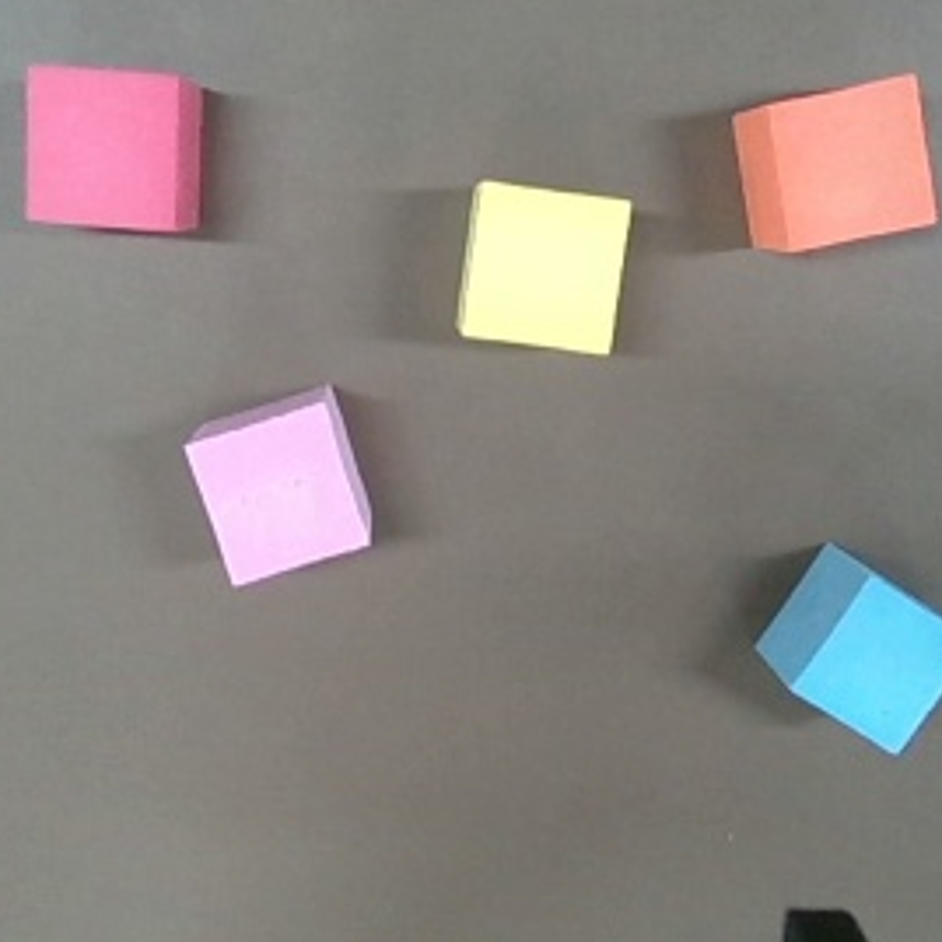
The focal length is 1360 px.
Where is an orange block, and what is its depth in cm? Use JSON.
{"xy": [831, 162], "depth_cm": 54.2}
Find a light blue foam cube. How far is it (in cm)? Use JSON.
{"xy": [849, 642], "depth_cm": 58.1}
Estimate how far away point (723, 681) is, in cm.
64.7
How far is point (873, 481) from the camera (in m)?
0.632
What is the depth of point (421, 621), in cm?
63.2
